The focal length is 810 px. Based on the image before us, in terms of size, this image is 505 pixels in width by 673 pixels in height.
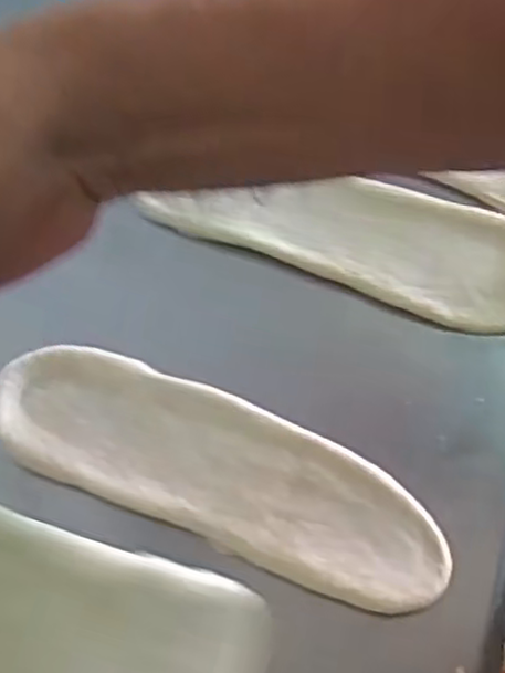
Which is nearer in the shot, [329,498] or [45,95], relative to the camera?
[45,95]

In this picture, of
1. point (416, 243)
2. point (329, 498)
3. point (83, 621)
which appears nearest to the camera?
point (83, 621)

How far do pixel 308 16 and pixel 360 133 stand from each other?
0.040 metres

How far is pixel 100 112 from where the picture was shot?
21.7 centimetres

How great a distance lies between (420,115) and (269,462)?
0.726 feet

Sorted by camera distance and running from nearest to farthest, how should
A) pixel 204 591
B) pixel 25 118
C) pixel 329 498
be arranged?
pixel 25 118 → pixel 204 591 → pixel 329 498

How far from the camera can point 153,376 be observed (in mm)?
437

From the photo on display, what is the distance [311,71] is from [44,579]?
17.5 centimetres

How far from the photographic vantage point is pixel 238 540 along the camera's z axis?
0.403m

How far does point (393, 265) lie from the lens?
0.465 meters

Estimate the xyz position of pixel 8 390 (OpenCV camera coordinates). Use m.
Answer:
(-0.128, 0.028, 0.431)

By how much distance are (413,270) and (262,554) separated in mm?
177

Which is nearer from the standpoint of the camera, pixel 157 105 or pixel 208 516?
pixel 157 105

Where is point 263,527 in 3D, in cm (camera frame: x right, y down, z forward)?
(0.5, 9.1, 40.4)

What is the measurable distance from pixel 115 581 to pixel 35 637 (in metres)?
0.029

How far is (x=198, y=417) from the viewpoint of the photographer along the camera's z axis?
1.409 feet

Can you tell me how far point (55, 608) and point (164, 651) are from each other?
4.7 centimetres

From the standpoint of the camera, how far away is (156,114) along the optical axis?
22.3cm

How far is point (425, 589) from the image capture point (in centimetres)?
39.2

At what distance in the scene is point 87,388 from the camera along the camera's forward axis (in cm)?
43.8

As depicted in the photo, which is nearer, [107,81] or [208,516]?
[107,81]

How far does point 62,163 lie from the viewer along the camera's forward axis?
221mm

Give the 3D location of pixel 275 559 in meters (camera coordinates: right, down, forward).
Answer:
(0.011, 0.105, 0.399)
